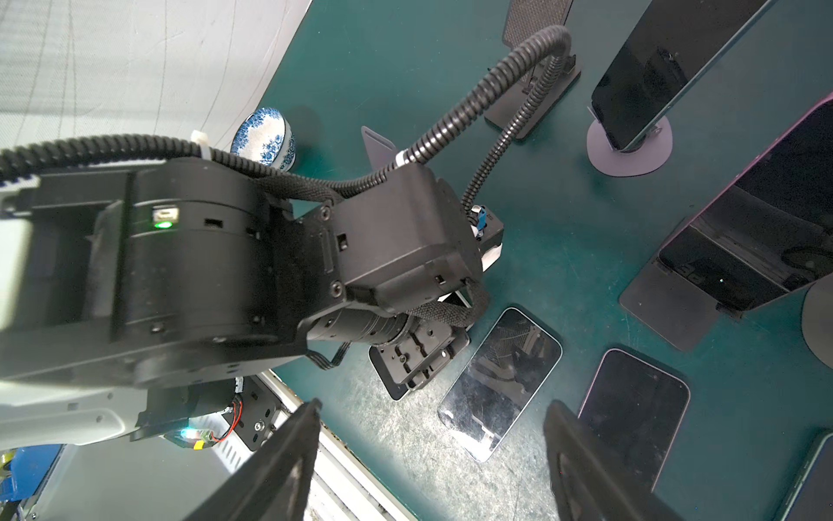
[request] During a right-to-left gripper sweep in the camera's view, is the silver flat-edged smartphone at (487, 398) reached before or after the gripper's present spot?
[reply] Before.
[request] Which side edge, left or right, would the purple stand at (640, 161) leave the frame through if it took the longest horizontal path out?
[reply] Left.
